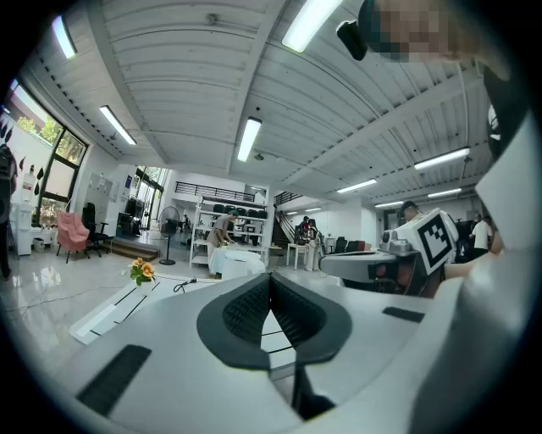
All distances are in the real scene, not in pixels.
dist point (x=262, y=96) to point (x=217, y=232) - 2.54 meters
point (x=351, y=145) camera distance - 1.88 meters
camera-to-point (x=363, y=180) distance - 3.25 meters
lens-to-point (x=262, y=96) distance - 1.36 meters
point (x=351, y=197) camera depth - 4.44 meters
